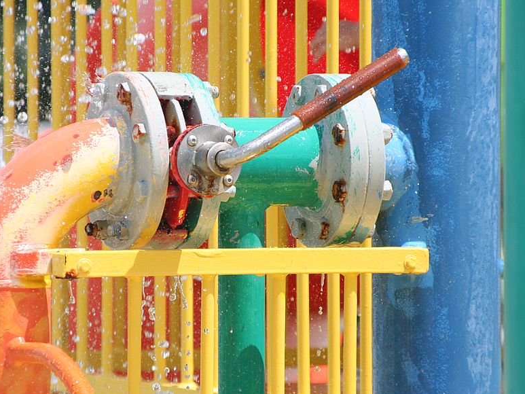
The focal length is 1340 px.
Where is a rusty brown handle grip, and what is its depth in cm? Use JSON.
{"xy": [352, 86], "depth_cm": 165.4}
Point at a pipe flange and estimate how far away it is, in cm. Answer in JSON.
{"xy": [134, 159], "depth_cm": 171.7}
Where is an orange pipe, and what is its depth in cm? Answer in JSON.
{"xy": [24, 227], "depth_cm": 166.7}
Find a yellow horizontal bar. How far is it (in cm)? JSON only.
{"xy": [239, 261], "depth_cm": 170.3}
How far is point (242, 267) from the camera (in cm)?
170.3
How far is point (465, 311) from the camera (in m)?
1.88
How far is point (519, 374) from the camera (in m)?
2.61
